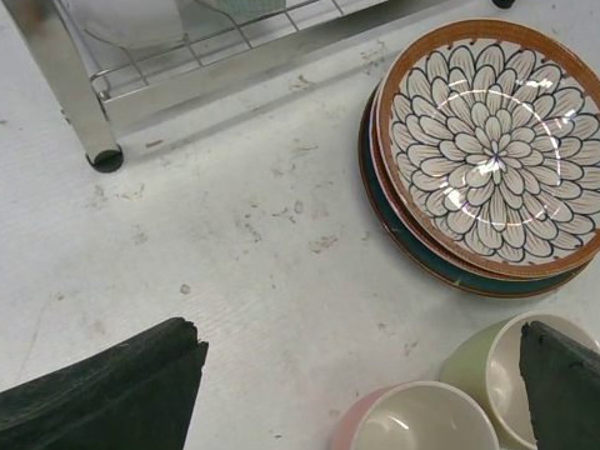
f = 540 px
Would a gripper starting at the right edge of the image have less or more risk of hitting the plate at x=498, y=118 than one at the left edge?
Answer: more
Is it true that the plate at x=498, y=118 is anywhere but the left half of the image?
Answer: yes
